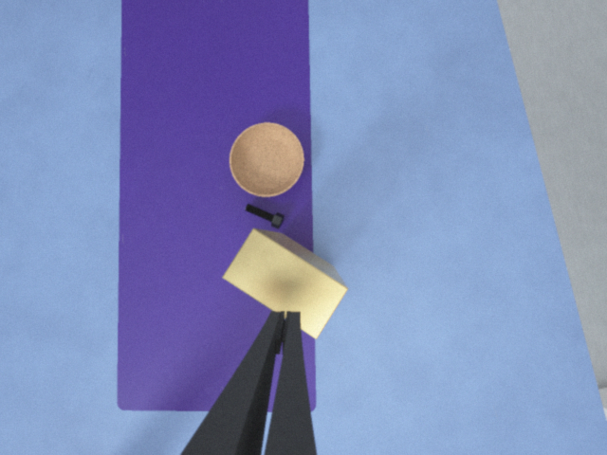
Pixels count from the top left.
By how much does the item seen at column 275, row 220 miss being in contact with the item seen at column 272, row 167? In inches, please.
0.6

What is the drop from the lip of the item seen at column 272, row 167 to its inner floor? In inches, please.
0.7

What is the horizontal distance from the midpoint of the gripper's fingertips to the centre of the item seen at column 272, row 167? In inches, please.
5.4

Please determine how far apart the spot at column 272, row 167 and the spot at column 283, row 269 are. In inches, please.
7.1

